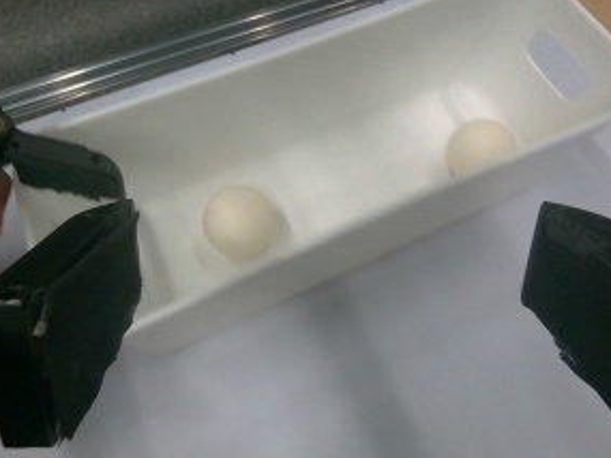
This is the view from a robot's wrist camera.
For my lab report, what is the width of the white ball near (239, 215)?
=> Roughly 0.043 m
